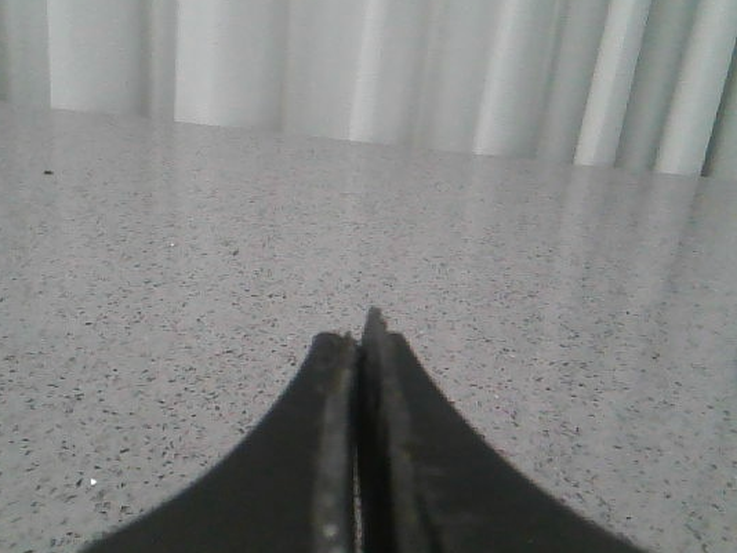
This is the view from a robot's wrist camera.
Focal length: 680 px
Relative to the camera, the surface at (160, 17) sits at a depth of 0.668 metres.
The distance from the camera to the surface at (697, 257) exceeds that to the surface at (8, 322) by 0.175 metres.
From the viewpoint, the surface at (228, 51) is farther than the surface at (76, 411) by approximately 0.407 metres.
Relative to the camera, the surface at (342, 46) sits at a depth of 0.666 metres.
